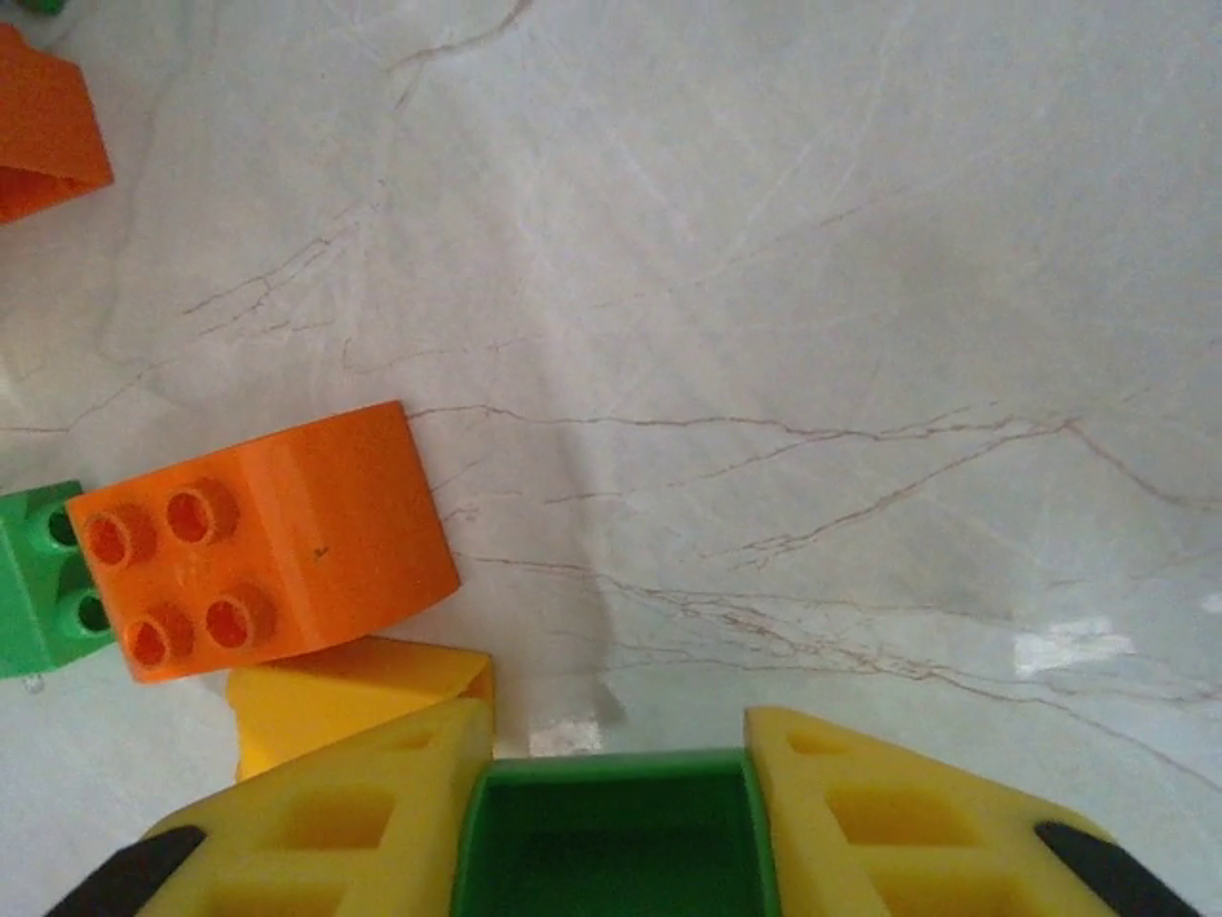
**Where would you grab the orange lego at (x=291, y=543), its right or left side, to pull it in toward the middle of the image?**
right

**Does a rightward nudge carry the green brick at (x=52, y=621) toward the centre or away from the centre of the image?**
toward the centre

